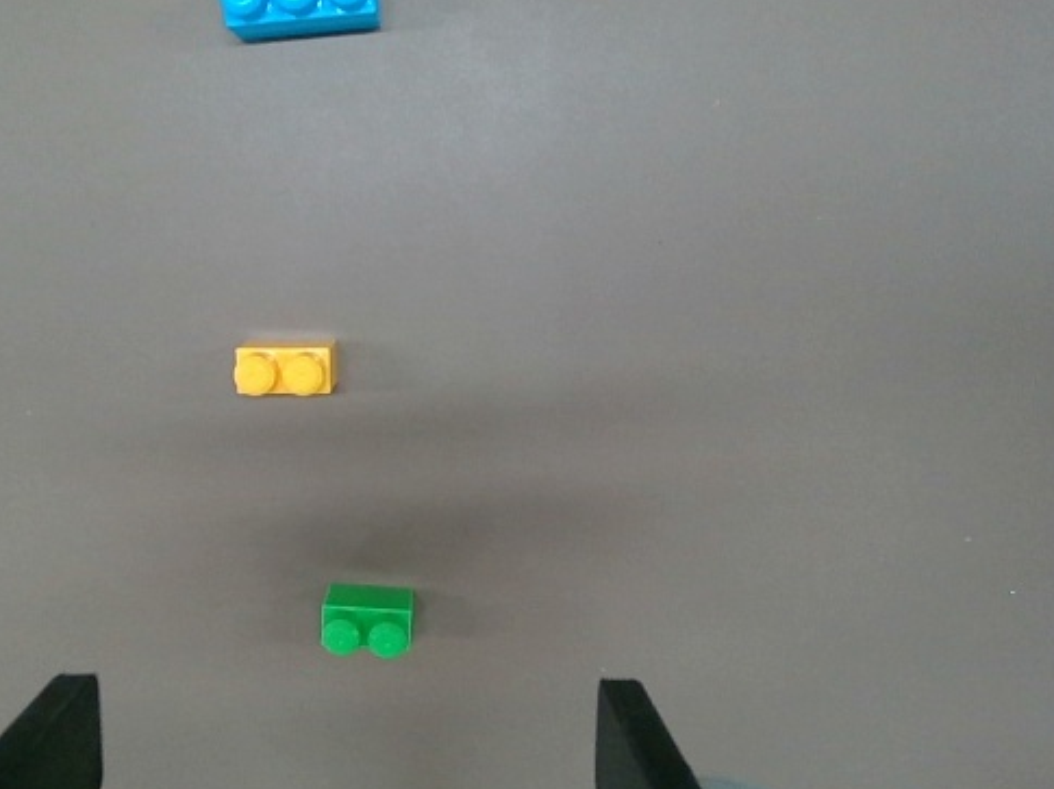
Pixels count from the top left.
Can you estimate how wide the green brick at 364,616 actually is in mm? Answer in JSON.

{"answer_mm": 44}

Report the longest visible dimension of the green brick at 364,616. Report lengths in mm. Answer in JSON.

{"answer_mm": 62}

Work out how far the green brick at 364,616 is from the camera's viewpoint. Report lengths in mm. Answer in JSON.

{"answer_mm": 584}

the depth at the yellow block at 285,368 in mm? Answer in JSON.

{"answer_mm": 550}

